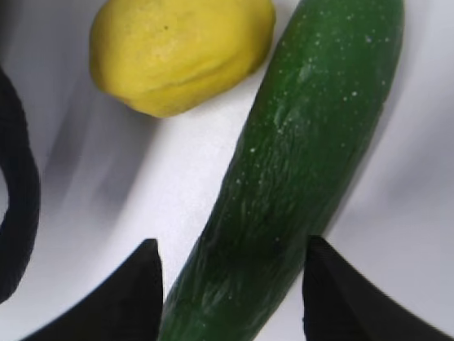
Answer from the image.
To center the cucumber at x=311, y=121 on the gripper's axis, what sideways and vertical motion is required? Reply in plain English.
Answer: 1.0 inches to the right and 1.5 inches up, then it's aligned.
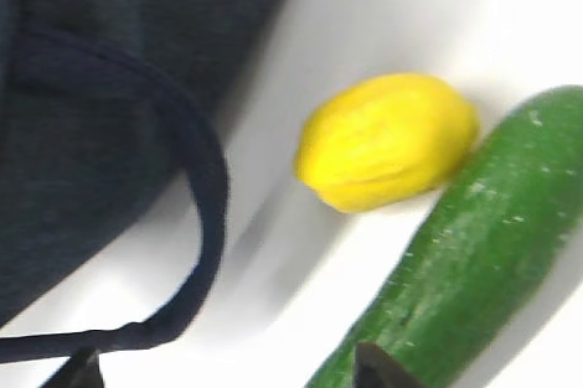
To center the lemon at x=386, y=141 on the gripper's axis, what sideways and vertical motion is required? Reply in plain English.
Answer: 2.3 inches to the right and 0.9 inches up, then it's aligned.
